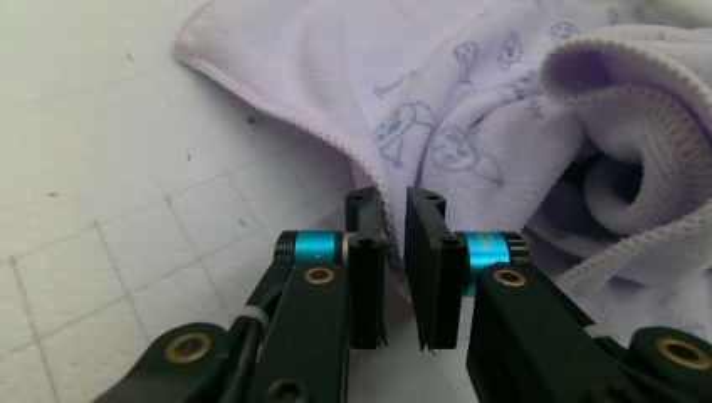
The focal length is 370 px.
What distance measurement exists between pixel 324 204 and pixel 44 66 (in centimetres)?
11.5

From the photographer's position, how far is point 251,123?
0.136m

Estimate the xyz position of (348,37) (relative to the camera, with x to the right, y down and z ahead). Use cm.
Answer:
(-0.4, -7.3, 16.1)

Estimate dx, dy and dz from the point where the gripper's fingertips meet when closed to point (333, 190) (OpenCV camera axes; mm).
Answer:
(-18, -11, 16)

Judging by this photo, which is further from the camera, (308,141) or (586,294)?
(308,141)

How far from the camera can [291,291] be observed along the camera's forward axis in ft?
0.210

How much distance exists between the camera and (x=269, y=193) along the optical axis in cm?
12.3

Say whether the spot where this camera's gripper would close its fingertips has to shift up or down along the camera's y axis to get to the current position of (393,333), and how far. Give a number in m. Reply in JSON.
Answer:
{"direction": "down", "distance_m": 0.031}

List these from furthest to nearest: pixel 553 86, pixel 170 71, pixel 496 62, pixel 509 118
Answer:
pixel 496 62
pixel 170 71
pixel 509 118
pixel 553 86

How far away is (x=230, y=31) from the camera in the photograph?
0.428ft

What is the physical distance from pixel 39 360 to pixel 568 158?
14.5cm

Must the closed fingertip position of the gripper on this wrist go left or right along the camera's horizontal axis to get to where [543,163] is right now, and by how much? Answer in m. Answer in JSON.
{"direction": "right", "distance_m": 0.044}

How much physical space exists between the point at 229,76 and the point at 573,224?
126 millimetres

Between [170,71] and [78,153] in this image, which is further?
[170,71]

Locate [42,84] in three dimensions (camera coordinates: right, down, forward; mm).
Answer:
(-111, -41, 128)

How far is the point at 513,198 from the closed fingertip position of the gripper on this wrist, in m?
0.038

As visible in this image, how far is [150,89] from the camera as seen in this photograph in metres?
0.137

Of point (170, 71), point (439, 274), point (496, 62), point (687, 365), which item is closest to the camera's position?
point (687, 365)

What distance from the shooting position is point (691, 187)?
0.262ft

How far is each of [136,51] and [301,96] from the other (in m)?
0.076

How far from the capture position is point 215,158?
0.414ft

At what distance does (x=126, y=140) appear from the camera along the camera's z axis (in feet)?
0.403

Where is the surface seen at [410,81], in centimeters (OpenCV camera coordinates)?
(2.3, -5.1, 15.5)

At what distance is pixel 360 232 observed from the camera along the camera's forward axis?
7.9 cm

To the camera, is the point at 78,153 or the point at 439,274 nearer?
the point at 439,274

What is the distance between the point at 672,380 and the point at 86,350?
116mm

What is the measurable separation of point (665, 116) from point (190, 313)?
4.89 inches
